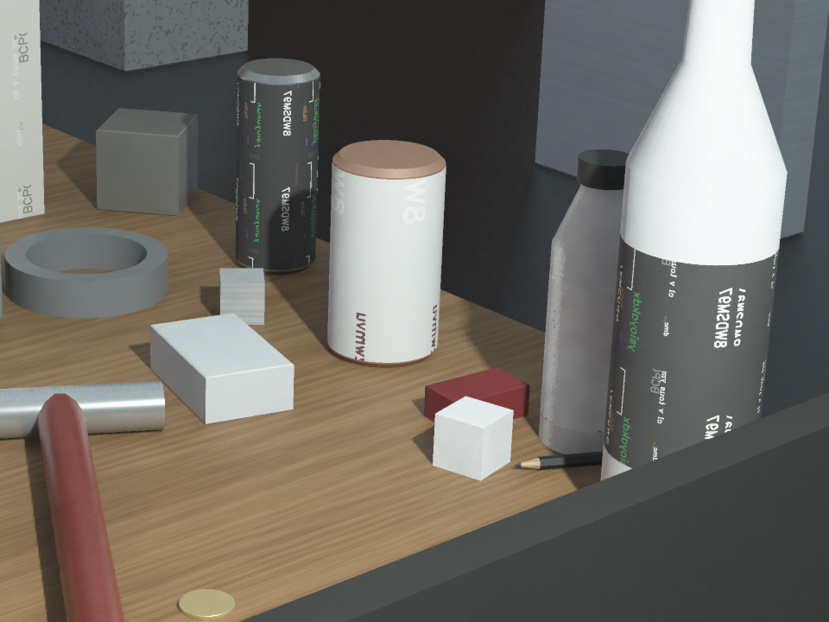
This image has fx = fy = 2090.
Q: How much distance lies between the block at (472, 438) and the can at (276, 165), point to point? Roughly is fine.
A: 0.3 meters
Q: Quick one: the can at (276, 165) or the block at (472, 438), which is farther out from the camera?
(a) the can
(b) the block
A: a
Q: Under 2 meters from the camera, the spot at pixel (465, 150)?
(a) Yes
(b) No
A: b
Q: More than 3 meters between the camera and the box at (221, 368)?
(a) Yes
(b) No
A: b
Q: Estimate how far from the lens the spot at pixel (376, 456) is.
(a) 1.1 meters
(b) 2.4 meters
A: a
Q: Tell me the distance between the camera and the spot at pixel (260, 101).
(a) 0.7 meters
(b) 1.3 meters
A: b
